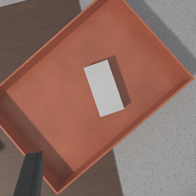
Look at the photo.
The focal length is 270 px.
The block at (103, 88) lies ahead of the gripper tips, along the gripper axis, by 0.240 m.
